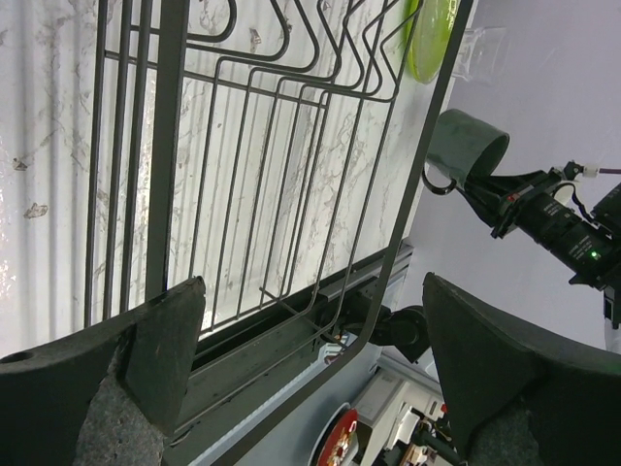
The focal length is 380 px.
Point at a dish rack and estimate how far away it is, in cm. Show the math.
Position in the image: (240, 193)
Endpoints: (87, 215), (403, 231)
Apparent size = √((403 − 87)² + (231 − 215)²) = 316 px
Physical size ≈ 24.4 cm
Depth = focal length × physical size ÷ apparent size = 380 × 24.4 ÷ 316 = 29.3 cm
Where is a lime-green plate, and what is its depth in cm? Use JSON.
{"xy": [434, 21], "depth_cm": 50.4}
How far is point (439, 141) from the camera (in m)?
0.515
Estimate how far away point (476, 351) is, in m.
0.097
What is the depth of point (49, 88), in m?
0.180
